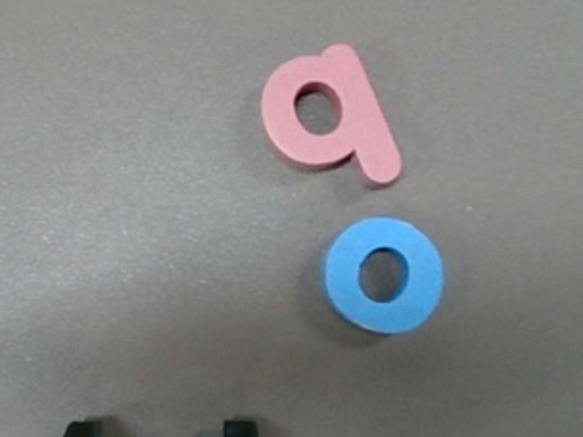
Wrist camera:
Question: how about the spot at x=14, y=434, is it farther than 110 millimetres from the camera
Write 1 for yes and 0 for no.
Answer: 1

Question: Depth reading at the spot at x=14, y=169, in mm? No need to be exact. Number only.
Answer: 163

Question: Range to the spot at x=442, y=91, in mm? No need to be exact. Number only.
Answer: 176

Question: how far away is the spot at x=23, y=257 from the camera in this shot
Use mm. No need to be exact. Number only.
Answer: 162

